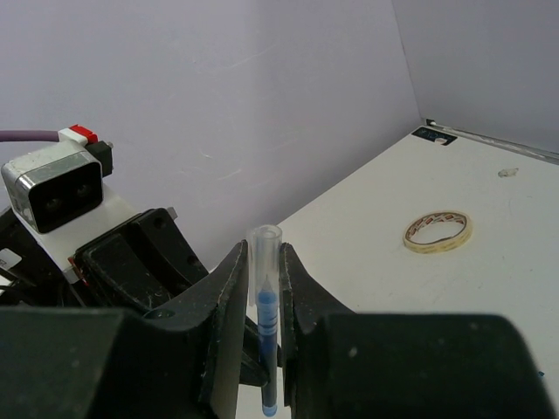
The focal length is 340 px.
How far from the camera would you say the spot at pixel (x=167, y=148) is?
Answer: 665 mm
The spot at pixel (x=167, y=148) to the spot at pixel (x=136, y=73), how far?
Answer: 142 mm
How much distance separates the camera from the spot at pixel (x=162, y=292)?
Answer: 198 mm
